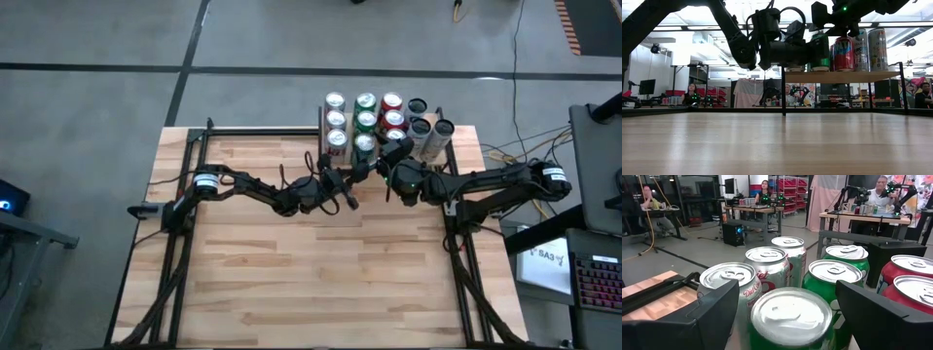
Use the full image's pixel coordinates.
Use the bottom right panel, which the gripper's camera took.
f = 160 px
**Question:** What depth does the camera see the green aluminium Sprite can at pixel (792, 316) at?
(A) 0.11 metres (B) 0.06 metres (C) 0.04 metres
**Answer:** A

